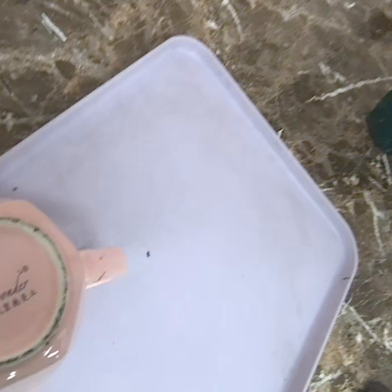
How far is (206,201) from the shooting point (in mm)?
326

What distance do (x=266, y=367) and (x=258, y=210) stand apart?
0.12 metres

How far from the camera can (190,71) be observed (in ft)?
1.17

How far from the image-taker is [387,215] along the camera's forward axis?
0.46 m

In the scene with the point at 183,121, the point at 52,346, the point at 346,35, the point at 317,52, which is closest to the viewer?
the point at 52,346

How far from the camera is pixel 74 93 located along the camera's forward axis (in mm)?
289

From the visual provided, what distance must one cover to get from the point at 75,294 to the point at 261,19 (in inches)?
15.74

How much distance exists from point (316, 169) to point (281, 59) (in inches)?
4.95

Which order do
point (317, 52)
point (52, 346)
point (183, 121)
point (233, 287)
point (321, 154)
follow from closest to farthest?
point (52, 346), point (233, 287), point (183, 121), point (321, 154), point (317, 52)

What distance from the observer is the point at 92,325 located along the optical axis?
0.808 ft

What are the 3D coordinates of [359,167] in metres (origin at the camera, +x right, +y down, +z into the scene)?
(0.186, -0.031, 0.461)

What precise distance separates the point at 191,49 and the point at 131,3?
0.07 m

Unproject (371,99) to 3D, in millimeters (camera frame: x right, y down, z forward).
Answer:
(226, -118, 522)

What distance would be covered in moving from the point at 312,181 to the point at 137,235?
0.635 feet

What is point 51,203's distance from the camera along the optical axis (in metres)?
0.25

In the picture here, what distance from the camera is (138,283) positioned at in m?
0.27

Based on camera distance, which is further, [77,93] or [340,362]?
[340,362]

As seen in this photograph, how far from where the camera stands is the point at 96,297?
0.829 feet

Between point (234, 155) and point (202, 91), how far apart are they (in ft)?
0.21

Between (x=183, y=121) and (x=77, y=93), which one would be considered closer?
(x=77, y=93)

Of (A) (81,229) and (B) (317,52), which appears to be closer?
(A) (81,229)

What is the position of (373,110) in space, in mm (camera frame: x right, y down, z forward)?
(217, -100, 493)

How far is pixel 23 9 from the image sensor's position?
28.5 centimetres
